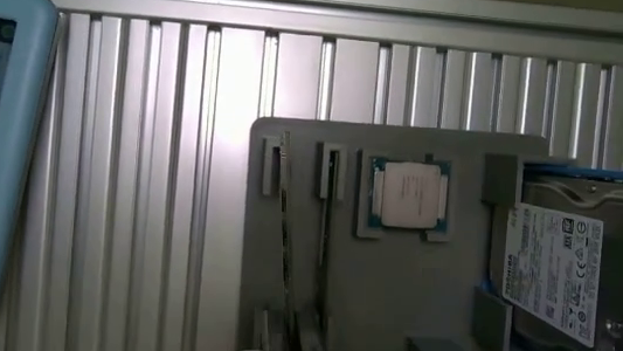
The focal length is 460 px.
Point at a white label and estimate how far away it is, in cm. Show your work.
Location: (553, 246)
Opposite edges: (547, 322), (556, 211)
Span in the image = √((556 - 547)² + (322 - 211)²) = 111 px
Actual span ≈ 6.1 cm
Distance = focal length × actual span / span in the image = 460 × 6.1 / 111 = 25.3 cm
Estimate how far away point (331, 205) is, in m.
0.31
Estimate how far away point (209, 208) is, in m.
0.31
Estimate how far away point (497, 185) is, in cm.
30.0
